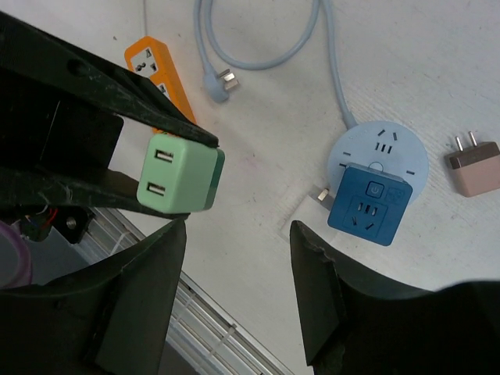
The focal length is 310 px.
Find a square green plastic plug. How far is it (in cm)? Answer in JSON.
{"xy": [181, 173], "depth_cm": 16.0}
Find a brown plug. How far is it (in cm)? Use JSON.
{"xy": [474, 164], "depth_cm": 29.2}
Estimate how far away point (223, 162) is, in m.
0.194
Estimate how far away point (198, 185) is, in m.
0.175
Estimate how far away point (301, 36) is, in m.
0.354
